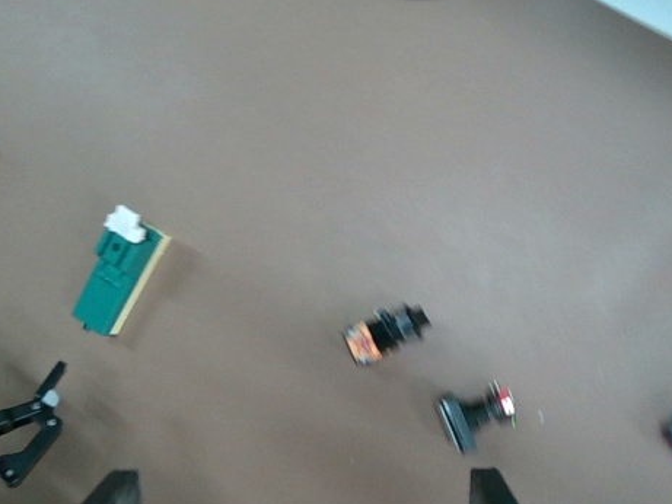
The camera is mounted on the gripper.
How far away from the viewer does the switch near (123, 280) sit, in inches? about 22.3 inches
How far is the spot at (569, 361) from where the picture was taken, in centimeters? about 50.9 centimeters
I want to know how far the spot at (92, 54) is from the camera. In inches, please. about 24.9 inches
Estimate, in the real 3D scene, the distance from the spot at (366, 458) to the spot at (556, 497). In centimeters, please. about 17.7 centimeters
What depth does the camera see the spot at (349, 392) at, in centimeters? about 54.4 centimeters
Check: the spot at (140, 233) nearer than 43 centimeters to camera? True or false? false
